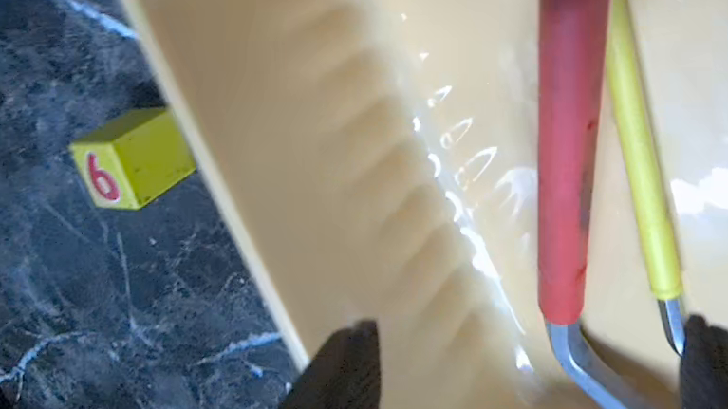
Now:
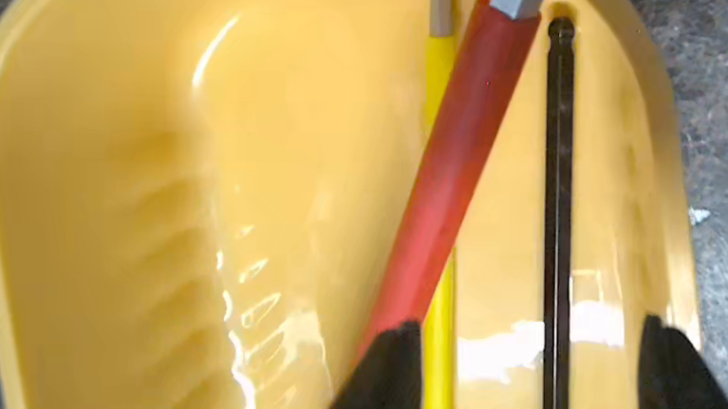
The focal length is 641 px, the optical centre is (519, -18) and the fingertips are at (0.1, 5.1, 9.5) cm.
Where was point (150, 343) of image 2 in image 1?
[345, 170]
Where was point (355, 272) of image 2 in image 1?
[539, 84]
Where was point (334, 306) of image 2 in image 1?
[523, 123]
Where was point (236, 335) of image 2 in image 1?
[437, 156]
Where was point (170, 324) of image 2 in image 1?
[364, 151]
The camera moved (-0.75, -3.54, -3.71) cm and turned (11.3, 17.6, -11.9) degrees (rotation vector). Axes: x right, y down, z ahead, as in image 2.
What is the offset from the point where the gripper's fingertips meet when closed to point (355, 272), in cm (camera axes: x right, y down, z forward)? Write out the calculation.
Match in image 1: (539, 84)
Lens distortion: small, but non-square pixels can throw off triangulation
Depth ~ 21.2 cm
Right of the camera ~ -5.5 cm
Down from the camera ~ 9.0 cm
Offset = (right, down, depth) - fingertips = (-5.5, 9.0, 21.2) - (0.1, 5.1, 9.5) = (-5.6, 3.9, 11.7) cm
Between the fingers? no
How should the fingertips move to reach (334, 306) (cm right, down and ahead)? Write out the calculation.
Match in image 1: (523, 123)
Lens distortion: small, but non-square pixels can throw off triangulation
Depth ~ 21.4 cm
Right of the camera ~ -6.2 cm
Down from the camera ~ 10.1 cm
Offset = (right, down, depth) - fingertips = (-6.2, 10.1, 21.4) - (0.1, 5.1, 9.5) = (-6.3, 5.0, 11.9) cm
Between the fingers? no
